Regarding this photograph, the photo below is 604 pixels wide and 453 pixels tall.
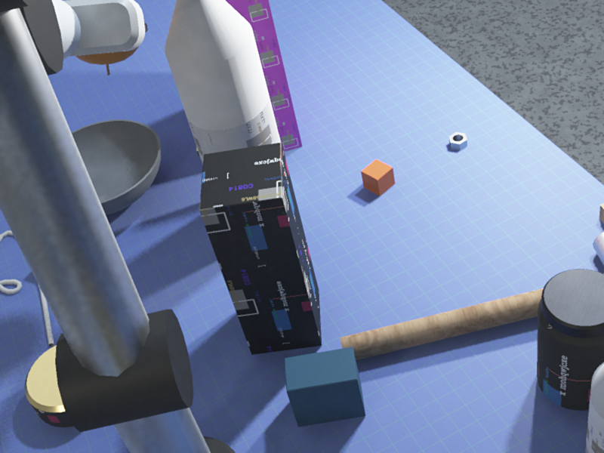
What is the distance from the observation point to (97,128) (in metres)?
1.121

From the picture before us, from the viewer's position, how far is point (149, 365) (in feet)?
1.976

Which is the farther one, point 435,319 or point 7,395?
point 7,395

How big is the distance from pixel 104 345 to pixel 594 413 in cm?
37.4

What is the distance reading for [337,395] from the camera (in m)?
0.783

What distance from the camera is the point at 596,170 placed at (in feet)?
6.826

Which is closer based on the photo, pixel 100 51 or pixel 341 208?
pixel 100 51

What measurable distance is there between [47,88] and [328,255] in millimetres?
504

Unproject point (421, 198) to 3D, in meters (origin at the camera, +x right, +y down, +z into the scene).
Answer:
(0.134, -0.032, 0.994)

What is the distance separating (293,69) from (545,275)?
0.490 meters

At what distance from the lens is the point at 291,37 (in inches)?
49.97

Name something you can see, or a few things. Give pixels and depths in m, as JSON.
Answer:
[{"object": "cube", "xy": [377, 177], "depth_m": 0.992}, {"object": "jar", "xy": [570, 337], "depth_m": 0.708}]

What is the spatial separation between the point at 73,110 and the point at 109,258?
727 mm

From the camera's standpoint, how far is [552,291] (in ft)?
2.371

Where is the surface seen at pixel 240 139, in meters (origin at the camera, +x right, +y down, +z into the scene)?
(-0.062, -0.088, 0.902)

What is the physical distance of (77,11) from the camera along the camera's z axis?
66.5cm

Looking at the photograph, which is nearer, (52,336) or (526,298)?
(526,298)

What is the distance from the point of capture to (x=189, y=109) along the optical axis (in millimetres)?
889
